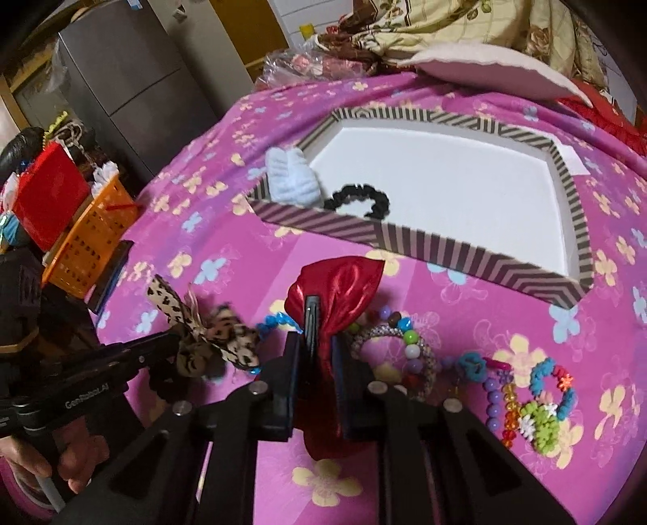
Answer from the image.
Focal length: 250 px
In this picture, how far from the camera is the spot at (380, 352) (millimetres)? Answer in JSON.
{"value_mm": 160}
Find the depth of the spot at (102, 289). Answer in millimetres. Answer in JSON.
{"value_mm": 336}
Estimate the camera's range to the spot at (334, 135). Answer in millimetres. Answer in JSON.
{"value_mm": 338}
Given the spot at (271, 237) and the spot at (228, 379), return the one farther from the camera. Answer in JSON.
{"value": "spot at (271, 237)"}
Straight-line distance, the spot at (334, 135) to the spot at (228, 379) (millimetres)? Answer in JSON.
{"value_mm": 356}
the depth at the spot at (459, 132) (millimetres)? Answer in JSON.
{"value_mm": 248}
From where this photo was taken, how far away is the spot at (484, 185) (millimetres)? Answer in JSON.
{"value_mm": 202}
